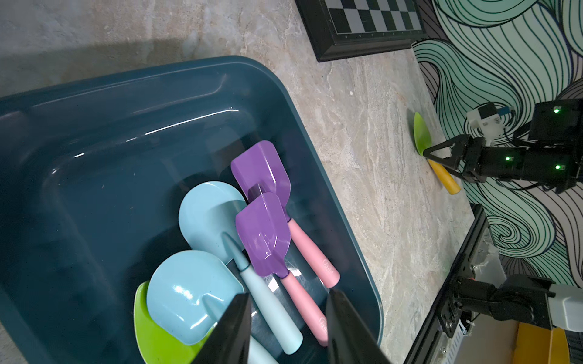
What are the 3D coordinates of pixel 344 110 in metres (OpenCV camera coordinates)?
(0.100, -0.123, 0.365)

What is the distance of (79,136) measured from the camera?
0.562ft

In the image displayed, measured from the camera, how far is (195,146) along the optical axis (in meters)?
0.230

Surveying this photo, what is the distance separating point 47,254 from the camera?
154 millimetres

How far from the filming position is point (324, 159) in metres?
0.324

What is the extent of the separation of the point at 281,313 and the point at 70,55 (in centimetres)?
32.7

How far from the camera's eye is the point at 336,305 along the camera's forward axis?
0.082 metres

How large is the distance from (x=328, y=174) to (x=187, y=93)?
0.216 m

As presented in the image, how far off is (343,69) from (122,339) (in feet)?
1.500

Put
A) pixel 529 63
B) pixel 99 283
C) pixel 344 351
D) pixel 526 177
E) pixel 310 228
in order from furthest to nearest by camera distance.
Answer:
pixel 529 63, pixel 526 177, pixel 310 228, pixel 99 283, pixel 344 351

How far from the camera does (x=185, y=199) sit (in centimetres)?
21.0

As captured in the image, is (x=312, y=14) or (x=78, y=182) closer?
(x=78, y=182)

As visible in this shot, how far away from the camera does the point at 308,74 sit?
0.334 m

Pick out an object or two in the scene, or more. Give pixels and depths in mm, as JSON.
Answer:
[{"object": "dark teal storage box", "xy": [126, 126], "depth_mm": 193}]

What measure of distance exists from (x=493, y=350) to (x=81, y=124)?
2.978 ft

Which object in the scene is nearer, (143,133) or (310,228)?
(143,133)

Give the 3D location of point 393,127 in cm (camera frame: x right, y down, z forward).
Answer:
(22.5, -11.4, 43.9)

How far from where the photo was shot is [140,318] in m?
0.165
